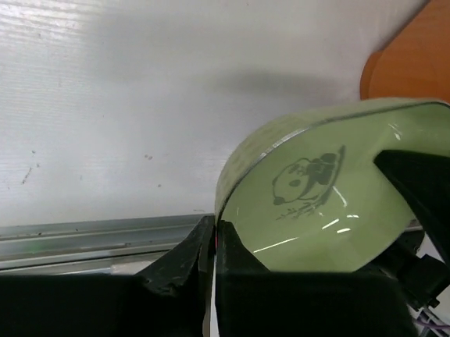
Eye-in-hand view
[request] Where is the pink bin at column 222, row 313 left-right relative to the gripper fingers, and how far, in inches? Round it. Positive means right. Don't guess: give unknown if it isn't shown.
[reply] unknown
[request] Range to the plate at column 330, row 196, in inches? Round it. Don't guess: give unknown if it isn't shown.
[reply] 8
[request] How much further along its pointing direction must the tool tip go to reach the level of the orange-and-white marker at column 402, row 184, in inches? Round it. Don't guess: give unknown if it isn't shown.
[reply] unknown
